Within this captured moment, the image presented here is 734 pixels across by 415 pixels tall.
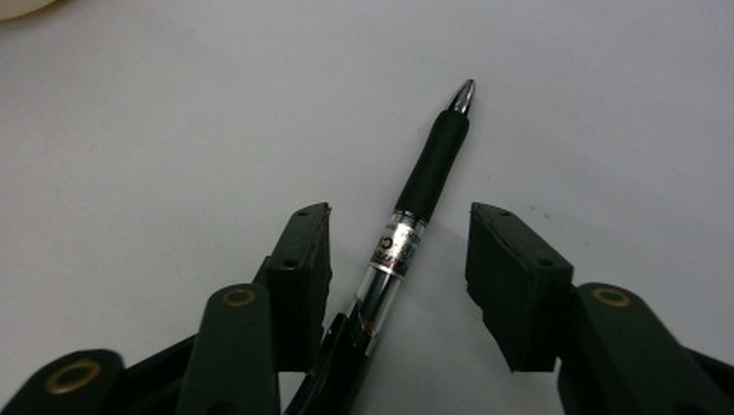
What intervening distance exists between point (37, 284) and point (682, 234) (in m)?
0.21

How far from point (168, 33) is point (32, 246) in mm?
95

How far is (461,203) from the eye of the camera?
0.13 metres

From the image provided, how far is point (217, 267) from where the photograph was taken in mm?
125

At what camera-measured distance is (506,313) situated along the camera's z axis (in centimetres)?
7.7

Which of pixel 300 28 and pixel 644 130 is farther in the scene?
pixel 300 28

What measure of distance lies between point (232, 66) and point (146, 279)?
3.34 inches

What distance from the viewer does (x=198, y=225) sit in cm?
12.9

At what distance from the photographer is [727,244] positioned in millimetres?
118

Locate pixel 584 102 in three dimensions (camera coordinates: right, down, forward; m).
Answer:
(0.078, -0.037, 0.134)

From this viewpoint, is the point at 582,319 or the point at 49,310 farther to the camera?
the point at 49,310

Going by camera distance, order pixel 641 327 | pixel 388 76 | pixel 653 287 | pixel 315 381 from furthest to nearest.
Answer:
pixel 388 76 → pixel 653 287 → pixel 315 381 → pixel 641 327

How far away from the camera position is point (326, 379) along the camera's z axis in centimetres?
9.0

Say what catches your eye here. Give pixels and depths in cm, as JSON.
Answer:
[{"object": "pen", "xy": [407, 234], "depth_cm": 11.7}, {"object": "black rubber grip", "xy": [433, 168], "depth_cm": 12.3}]

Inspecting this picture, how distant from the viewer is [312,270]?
73 millimetres

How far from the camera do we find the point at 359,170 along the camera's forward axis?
0.13m

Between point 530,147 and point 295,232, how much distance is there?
0.09 m

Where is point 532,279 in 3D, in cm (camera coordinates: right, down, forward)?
(3.0, 1.3, 6.8)
